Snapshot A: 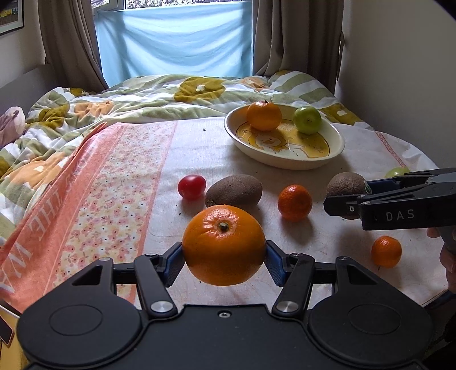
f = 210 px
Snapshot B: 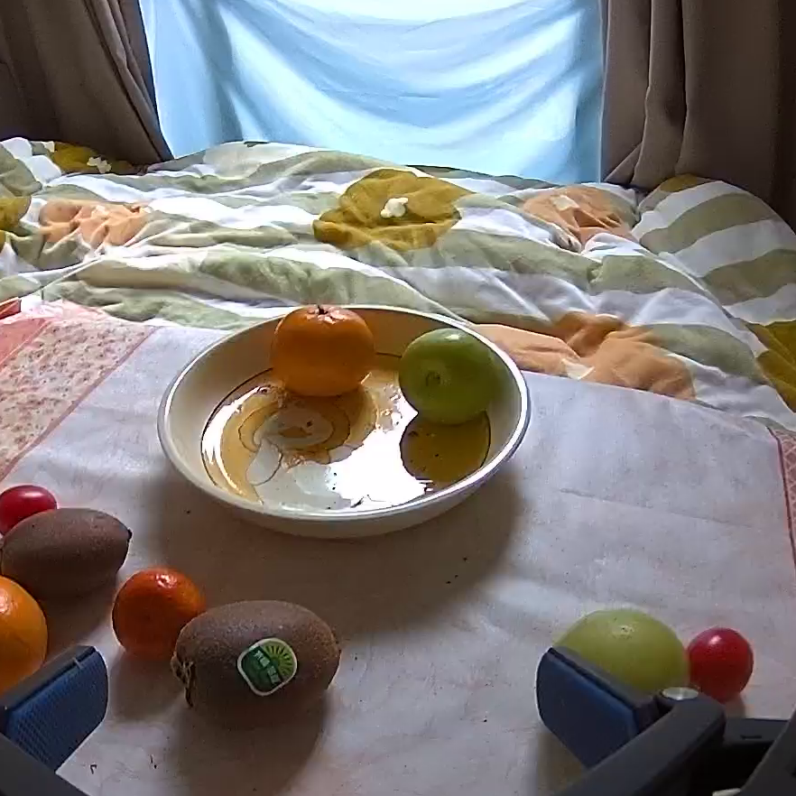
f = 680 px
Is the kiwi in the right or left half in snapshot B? left
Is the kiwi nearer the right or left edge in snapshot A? right
